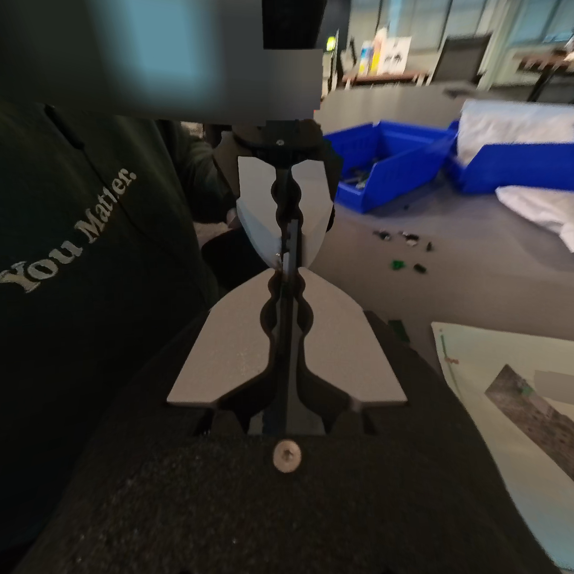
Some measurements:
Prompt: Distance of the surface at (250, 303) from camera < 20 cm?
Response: yes

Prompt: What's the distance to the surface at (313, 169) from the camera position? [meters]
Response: 0.178 m

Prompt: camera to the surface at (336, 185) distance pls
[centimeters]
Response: 17.4 cm

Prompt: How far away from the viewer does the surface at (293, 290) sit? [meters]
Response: 0.129 m

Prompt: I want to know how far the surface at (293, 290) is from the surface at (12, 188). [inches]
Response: 6.5 in

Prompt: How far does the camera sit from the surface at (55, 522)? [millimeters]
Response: 44 mm

